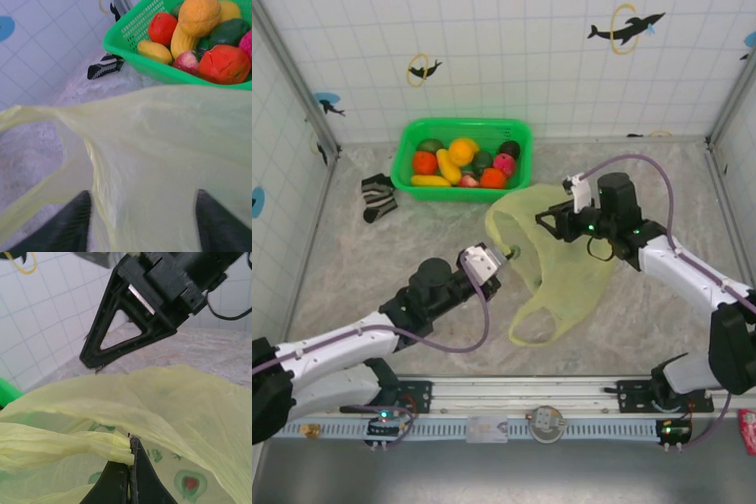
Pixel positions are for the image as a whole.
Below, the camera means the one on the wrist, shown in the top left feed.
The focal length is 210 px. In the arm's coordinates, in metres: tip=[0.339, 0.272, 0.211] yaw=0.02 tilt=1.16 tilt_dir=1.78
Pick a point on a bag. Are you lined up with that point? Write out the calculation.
Bag: at (190, 146)
Going straight down, the gripper lands at: (210, 250)
Offset right in the picture ≈ 0.004 m
Offset up in the picture ≈ 0.113 m
Picture right, in the arm's axes = (cos(yaw), sin(yaw)) = (cos(0.02), sin(0.02)) = (1.000, 0.020)
Picture up, in the arm's axes = (-sin(yaw), cos(yaw)) = (-0.020, 1.000)
Move = offset right * picture right + offset up * picture up = 0.004 * (1.000, 0.020) + 0.113 * (-0.020, 1.000) = (0.002, 0.113) m
New position = tip + move = (0.339, 0.272) + (0.002, 0.113) = (0.341, 0.385) m
Length of the move = sqrt(0.002^2 + 0.113^2) = 0.113 m
Lined up (within 0.02 m)? 0.113 >= 0.02, so no
